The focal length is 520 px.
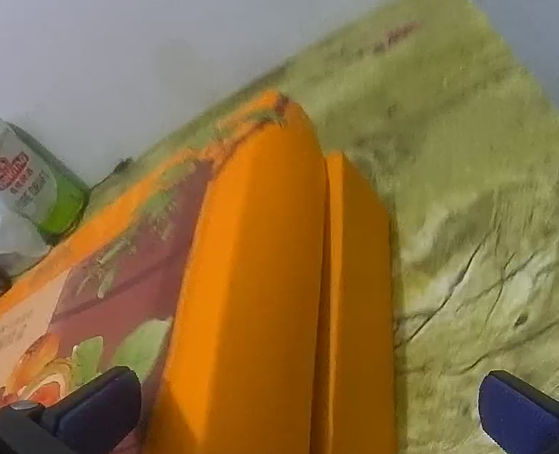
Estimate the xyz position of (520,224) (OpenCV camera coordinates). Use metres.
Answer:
(0.113, -0.002, 0.231)

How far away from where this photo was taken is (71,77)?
0.528 meters

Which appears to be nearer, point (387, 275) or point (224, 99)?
point (387, 275)

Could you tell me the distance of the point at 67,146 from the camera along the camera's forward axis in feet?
1.938

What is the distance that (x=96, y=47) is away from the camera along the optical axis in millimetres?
506

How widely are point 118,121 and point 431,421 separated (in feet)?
1.584

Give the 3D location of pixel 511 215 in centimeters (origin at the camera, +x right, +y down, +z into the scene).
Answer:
(11.1, -0.6, 23.8)

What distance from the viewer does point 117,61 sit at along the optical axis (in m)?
0.517

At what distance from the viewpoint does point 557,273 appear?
0.204m

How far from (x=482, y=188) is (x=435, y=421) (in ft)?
0.409

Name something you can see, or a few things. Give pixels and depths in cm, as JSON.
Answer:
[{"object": "green can", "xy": [24, 181], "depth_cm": 55.4}]

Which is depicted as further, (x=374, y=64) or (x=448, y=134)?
(x=374, y=64)

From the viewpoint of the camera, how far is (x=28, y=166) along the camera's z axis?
55.5cm

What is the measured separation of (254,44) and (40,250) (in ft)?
1.140

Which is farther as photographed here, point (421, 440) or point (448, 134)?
point (448, 134)

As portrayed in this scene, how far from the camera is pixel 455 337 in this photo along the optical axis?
0.217m

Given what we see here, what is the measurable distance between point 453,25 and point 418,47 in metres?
0.034

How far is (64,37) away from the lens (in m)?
0.496
